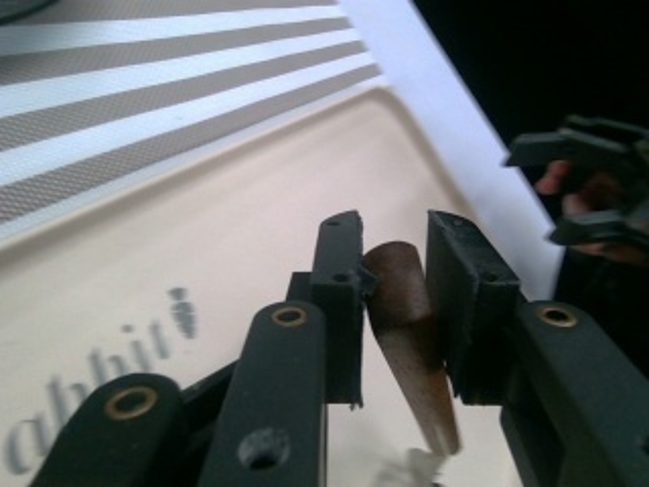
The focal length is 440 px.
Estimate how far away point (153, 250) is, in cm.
16.8
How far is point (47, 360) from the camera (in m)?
0.132
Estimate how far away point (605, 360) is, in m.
0.062
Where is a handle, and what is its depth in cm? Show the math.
Pixel: (406, 305)
Opposite edges: (387, 356), (436, 344)
Size in the image = √((436 − 387)² + (356 − 344)²) = 50 px
Physical size ≈ 1.1 cm
Depth = focal length × physical size / size in the image = 440 × 1.1 / 50 = 9.7 cm
